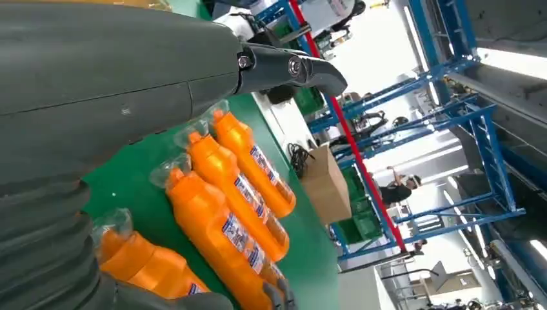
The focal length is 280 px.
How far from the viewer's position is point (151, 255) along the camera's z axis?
0.862 ft

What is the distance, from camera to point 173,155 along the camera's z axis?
0.43 metres

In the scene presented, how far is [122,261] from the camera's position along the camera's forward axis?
23.9 cm

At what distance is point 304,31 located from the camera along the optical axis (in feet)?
6.97
